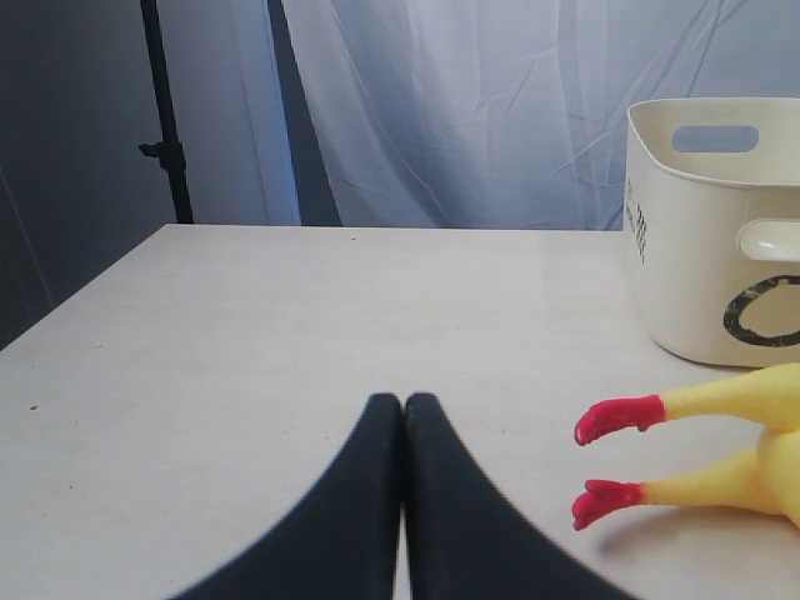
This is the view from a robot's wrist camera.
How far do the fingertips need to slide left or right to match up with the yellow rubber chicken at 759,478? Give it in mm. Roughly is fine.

Right: 181 mm

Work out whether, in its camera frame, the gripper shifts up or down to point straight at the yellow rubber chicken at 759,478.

Down

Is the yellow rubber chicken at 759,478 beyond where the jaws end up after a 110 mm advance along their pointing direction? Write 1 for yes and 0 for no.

1

